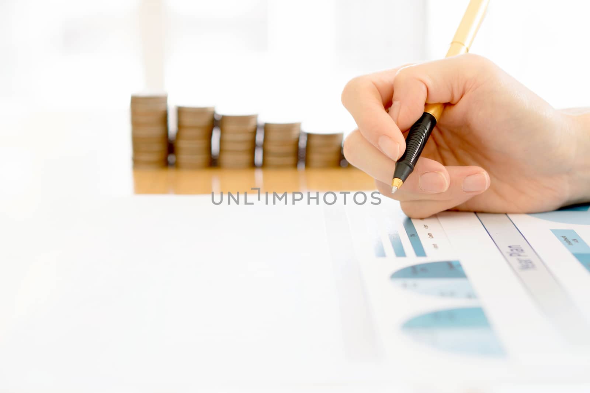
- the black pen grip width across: 0.9 cm
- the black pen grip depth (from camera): 39.9 cm
